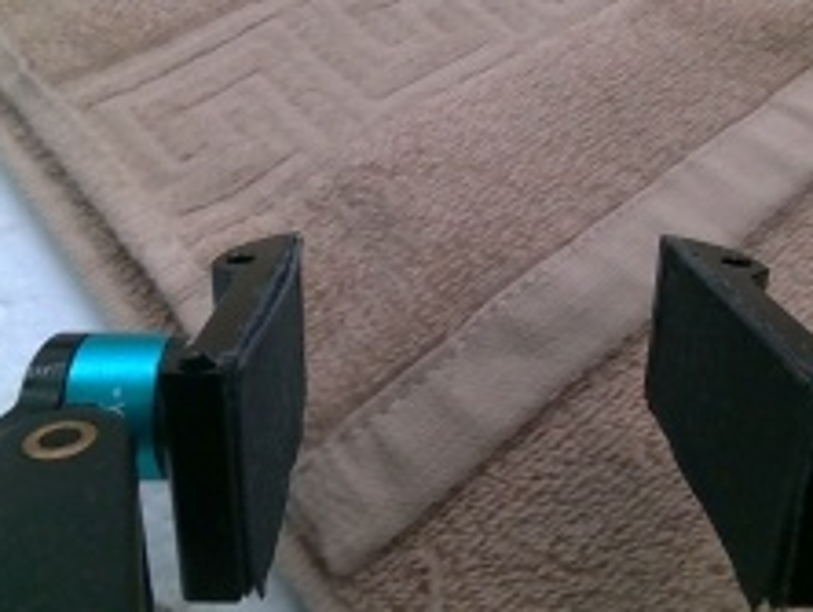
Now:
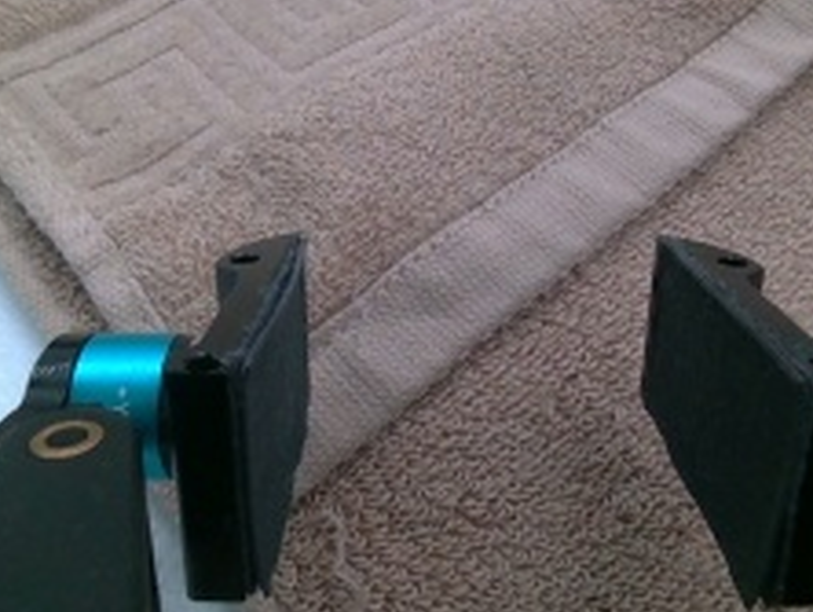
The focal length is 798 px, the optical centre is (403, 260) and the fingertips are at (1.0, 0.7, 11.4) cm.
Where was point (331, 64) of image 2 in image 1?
[414, 93]
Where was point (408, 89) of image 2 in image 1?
[495, 122]
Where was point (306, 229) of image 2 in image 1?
[397, 264]
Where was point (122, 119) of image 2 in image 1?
[208, 144]
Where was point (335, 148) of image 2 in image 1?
[425, 182]
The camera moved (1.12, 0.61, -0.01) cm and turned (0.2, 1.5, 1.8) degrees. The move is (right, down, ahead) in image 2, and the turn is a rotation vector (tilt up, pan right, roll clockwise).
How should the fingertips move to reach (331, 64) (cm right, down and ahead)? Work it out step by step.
In image 1: (414, 93)
Lens distortion: small
With the camera's turn undone = (414, 93) rotated by (-0.2, -1.5, -1.8) degrees = (388, 96)
Disparity in x = 388 - 331 = 57 px
Pixels from centre = 388 - 403 = -15 px
Depth = (focal length * move right - pixels from centre * move ahead) / disparity = (798 * 1.12 - (-15) * (-0.01)) / 57 = (893.76 - 0.15) / 57 = 893.61 / 57 = 15.7 cm
Right of the camera = (x - centre x) * depth / focal length = (331 - 403) * 15.7 / 798 = -1.4 cm
Down from the camera = (y - centre y) * depth / focal length = (64 - 260) * 15.7 / 798 = -3.9 cm
From the fingertips = (right, down, depth) - fingertips = (-1.4, -3.9, 15.7) - (1.0, 0.7, 11.4) = (-2.4, -4.6, 4.3) cm
If I closed now, would that point be between the fingertips? no
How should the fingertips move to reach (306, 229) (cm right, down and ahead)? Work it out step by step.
In image 1: (397, 264)
Lens distortion: small
With the camera's turn undone = (397, 264) rotated by (-0.2, -1.5, -1.8) degrees = (376, 267)
Disparity in x = 376 - 306 = 70 px
Pixels from centre = 376 - 403 = -27 px
Depth = (focal length * move right - pixels from centre * move ahead) / disparity = (798 * 1.12 - (-27) * (-0.01)) / 70 = (893.76 - 0.27) / 70 = 893.49 / 70 = 12.8 cm
Right of the camera = (x - centre x) * depth / focal length = (306 - 403) * 12.8 / 798 = -1.6 cm
Down from the camera = (y - centre y) * depth / focal length = (229 - 260) * 12.8 / 798 = -0.5 cm
From the fingertips = (right, down, depth) - fingertips = (-1.6, -0.5, 12.8) - (1.0, 0.7, 11.4) = (-2.6, -1.2, 1.4) cm
If I closed now, would that point be between the fingertips? no
